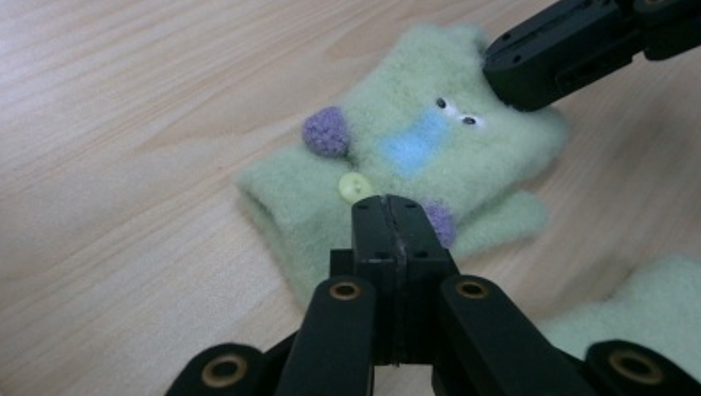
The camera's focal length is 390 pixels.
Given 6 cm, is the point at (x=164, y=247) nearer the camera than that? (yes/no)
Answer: No.
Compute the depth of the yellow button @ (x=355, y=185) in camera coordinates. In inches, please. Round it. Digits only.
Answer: 5
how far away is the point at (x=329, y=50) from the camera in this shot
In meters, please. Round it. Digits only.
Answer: 0.17
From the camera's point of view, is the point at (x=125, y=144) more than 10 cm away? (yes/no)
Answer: Yes.
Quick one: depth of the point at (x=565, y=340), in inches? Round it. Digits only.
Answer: 4
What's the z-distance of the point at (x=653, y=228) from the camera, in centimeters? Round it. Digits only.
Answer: 15
